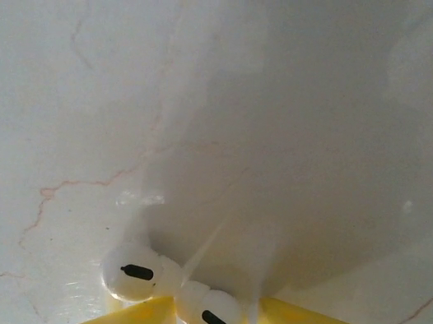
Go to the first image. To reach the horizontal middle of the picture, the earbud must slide right.
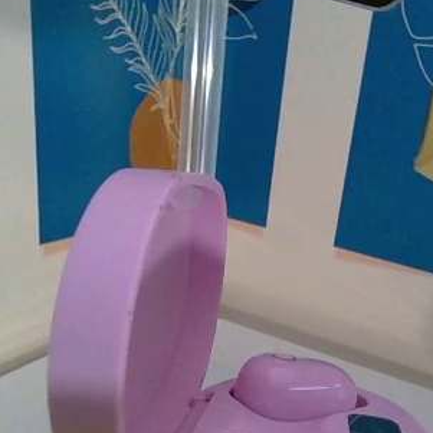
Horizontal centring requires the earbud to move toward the left.
